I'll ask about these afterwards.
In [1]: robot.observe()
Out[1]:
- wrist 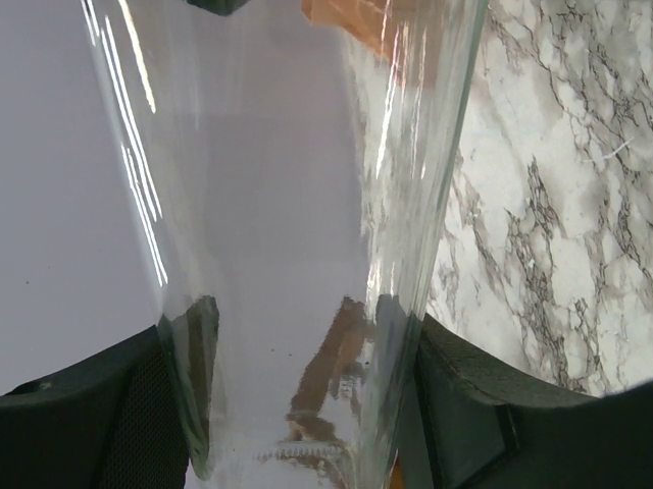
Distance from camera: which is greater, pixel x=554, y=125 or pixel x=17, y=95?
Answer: pixel x=17, y=95
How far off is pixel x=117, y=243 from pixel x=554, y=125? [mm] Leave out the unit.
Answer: 543
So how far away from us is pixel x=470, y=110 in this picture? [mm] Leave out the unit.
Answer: 449
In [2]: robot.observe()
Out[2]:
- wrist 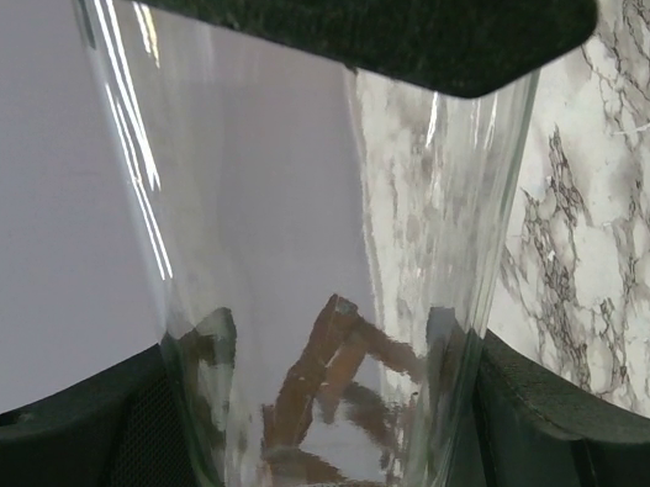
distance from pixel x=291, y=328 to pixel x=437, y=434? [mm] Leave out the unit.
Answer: 28
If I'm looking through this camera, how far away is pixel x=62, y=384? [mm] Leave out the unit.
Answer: 585
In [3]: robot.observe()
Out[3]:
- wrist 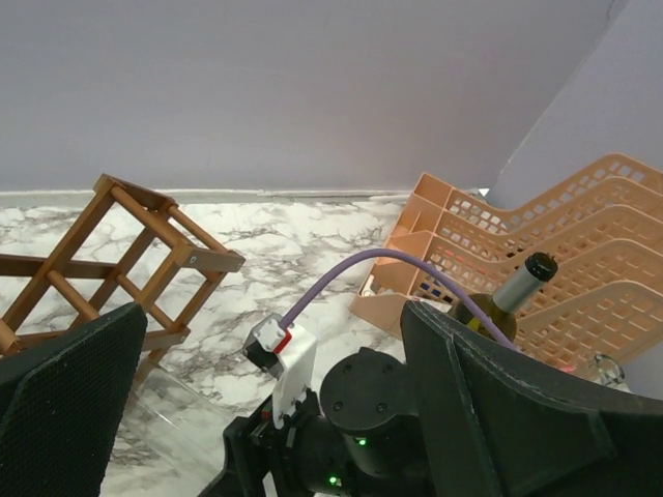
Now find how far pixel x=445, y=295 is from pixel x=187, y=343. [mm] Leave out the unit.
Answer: 400
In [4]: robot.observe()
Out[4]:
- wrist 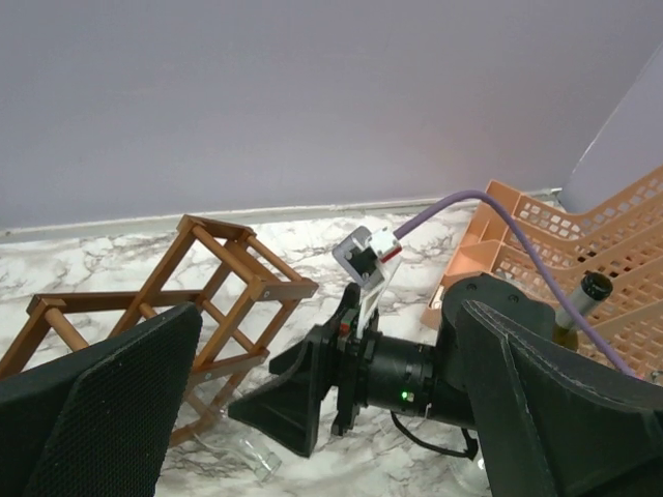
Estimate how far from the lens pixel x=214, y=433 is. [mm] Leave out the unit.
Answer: 569
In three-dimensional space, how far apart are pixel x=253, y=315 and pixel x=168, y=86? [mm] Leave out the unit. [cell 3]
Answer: 353
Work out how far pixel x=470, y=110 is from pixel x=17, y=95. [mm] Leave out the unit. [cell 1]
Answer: 585
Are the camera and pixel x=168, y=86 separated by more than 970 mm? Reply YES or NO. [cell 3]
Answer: NO
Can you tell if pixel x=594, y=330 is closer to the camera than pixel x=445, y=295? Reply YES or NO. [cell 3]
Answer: YES
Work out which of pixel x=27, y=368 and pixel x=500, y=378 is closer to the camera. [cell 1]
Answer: pixel x=500, y=378
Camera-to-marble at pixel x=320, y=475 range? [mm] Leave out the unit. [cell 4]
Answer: 553
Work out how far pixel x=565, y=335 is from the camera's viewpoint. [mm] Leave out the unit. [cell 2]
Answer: 377
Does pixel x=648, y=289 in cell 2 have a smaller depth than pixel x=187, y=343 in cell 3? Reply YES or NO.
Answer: YES
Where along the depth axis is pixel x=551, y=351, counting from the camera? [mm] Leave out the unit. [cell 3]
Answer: 607
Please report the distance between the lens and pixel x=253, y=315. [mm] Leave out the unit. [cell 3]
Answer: 648
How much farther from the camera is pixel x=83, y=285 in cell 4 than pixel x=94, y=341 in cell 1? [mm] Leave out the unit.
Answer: 98
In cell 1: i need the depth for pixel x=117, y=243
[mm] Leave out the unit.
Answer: 607
